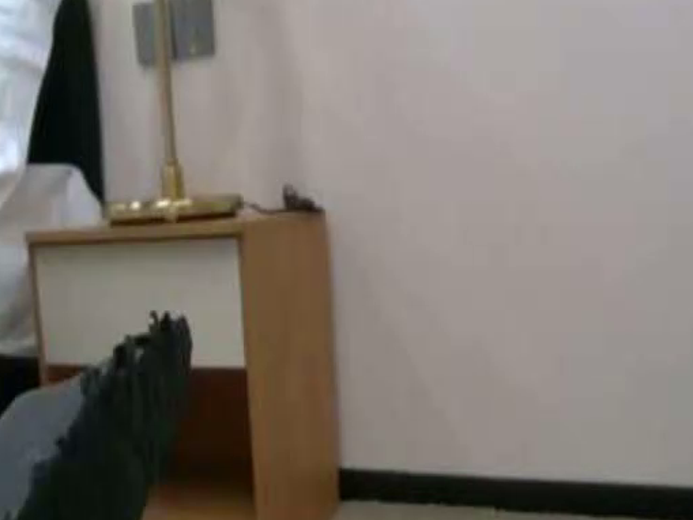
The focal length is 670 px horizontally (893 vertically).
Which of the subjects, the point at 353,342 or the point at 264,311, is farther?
the point at 353,342

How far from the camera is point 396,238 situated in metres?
1.25

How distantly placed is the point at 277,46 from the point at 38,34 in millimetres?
449

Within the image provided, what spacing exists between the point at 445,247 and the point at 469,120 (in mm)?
175

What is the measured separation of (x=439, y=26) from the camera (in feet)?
3.95

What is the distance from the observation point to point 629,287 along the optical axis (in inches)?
43.42

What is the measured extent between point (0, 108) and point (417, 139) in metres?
0.74

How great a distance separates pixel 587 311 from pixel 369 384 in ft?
1.39

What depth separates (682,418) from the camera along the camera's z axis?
108.0 centimetres

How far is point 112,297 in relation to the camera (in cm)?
105.9

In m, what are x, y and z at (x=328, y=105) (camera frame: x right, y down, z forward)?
(-0.028, -0.216, 1.286)

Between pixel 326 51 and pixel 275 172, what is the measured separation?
0.652 ft

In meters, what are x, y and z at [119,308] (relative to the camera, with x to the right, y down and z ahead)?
(-0.346, 0.058, 1.056)

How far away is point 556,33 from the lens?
1.13 meters

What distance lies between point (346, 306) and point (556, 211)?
1.368 feet

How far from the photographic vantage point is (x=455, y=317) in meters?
1.22

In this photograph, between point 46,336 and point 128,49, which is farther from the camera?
point 128,49

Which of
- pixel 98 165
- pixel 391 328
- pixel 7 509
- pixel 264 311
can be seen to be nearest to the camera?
pixel 7 509

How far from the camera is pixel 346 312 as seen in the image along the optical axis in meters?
1.29

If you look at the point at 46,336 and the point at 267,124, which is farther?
the point at 267,124

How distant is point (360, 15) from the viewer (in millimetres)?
1256

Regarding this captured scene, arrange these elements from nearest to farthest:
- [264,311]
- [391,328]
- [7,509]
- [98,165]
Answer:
[7,509]
[264,311]
[391,328]
[98,165]

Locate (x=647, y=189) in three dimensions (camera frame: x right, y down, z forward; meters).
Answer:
(0.508, -0.089, 1.084)
